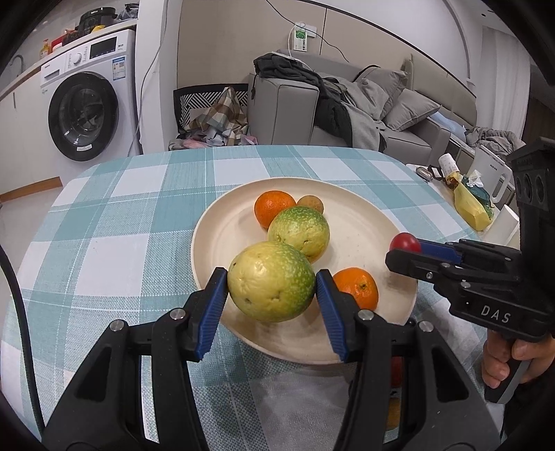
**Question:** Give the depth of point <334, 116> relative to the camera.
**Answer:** 84.5 cm.

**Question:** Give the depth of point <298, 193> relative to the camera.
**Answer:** 24.3 cm.

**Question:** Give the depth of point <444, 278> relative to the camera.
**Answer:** 9.8 cm.

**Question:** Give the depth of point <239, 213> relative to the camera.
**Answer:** 21.2 cm.

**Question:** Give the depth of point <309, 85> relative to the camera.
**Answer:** 75.2 cm.

